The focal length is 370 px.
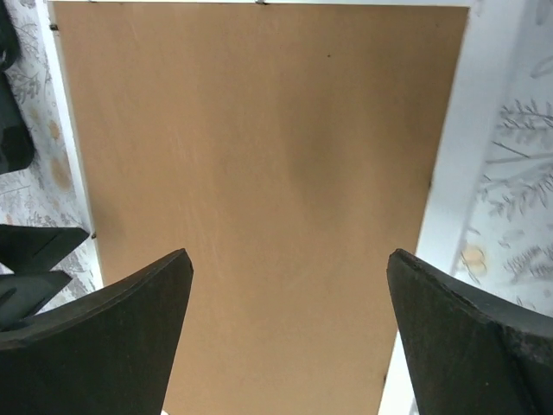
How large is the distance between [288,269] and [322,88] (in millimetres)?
111

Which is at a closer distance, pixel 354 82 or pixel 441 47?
pixel 441 47

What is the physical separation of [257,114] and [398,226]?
9.9 centimetres

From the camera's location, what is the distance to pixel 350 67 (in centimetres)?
17.7

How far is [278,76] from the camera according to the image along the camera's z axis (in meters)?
0.199

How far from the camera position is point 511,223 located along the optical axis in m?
0.172

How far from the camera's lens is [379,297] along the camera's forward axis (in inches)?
8.01

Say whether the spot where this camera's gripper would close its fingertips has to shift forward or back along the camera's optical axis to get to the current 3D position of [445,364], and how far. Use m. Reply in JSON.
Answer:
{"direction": "back", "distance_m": 0.057}

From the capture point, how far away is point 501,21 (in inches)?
5.70

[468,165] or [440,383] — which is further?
[468,165]

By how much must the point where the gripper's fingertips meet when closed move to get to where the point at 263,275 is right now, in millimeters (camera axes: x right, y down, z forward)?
(-13, 26, 103)

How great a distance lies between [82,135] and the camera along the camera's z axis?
1.083ft

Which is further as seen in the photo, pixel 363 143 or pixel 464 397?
pixel 363 143

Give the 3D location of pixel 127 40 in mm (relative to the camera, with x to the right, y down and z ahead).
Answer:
(-100, -113, 255)

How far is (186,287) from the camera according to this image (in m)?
0.144

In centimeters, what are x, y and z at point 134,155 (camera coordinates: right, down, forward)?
(-10.9, -4.0, 29.3)

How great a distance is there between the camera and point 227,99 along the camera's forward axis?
0.222 m

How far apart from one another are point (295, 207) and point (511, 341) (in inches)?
6.21

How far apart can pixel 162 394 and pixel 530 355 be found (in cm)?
10.4

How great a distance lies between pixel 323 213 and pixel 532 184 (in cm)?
10.0

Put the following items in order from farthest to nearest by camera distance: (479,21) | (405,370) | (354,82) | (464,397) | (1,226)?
(1,226) → (405,370) → (354,82) → (479,21) → (464,397)

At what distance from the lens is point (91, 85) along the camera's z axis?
296 millimetres

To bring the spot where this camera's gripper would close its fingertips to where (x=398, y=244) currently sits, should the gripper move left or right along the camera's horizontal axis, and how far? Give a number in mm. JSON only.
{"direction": "right", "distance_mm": 58}

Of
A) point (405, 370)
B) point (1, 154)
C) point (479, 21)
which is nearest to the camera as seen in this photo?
point (479, 21)

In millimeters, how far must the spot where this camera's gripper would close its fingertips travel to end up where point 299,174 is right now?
70

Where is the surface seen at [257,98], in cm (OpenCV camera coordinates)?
(-1.0, -6.1, 21.0)

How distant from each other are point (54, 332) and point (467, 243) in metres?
0.182
